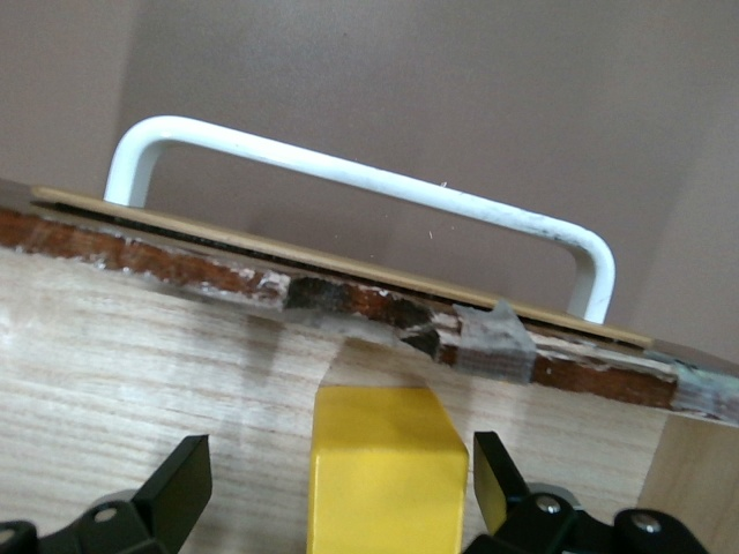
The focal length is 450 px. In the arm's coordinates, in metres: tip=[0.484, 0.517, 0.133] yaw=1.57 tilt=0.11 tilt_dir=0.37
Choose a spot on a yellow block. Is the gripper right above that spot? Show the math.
Yellow block: at (388, 455)
Going straight down, the gripper lands at: (343, 441)
Gap right in the image ~ 0.014 m
Gap up in the image ~ 0.016 m, ignoring height (the point only appears below the landing spot because of the viewpoint)
Image right, in the arm's axes = (cos(yaw), sin(yaw)) = (cos(1.57), sin(1.57)) = (0.001, 1.000)
Image up, in the arm's axes = (-sin(yaw), cos(yaw)) = (-1.000, 0.001)
Move = gap right * image right + gap up * image up = 0.014 * (0.001, 1.000) + 0.016 * (-1.000, 0.001) = (-0.016, 0.014) m
New position = tip + move = (0.484, 0.517) + (-0.016, 0.014) = (0.468, 0.531) m
Length of the move = sqrt((-0.016)**2 + 0.014**2) = 0.021 m
Lined up (within 0.02 m)? 0.021 >= 0.02, so no
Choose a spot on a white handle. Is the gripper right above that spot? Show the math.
White handle: at (140, 149)
Going straight down, the gripper lands at: (343, 441)
Gap right in the image ~ -0.057 m
Gap up in the image ~ 0.103 m
Image right, in the arm's axes = (cos(yaw), sin(yaw)) = (cos(1.57), sin(1.57)) = (0.001, 1.000)
Image up, in the arm's axes = (-sin(yaw), cos(yaw)) = (-1.000, 0.001)
Move = gap right * image right + gap up * image up = -0.057 * (0.001, 1.000) + 0.103 * (-1.000, 0.001) = (-0.103, -0.057) m
New position = tip + move = (0.484, 0.517) + (-0.103, -0.057) = (0.381, 0.460) m
Length of the move = sqrt((-0.103)**2 + (-0.057)**2) = 0.118 m
Lined up (within 0.02 m)? 0.118 >= 0.02, so no
